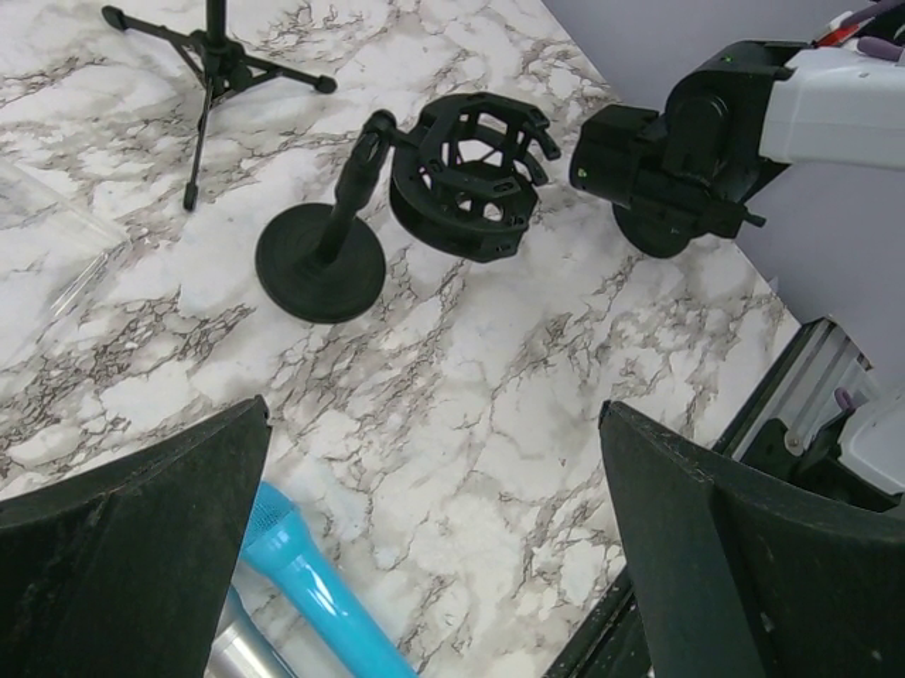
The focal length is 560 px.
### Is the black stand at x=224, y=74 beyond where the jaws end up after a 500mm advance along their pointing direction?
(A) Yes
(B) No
(B)

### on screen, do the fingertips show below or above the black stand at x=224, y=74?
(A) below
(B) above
(A)

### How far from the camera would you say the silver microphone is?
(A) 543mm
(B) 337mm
(B)

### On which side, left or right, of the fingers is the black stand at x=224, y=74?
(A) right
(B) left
(B)

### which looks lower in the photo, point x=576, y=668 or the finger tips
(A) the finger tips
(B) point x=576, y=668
(B)

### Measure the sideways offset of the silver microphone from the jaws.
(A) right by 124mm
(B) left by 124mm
(B)

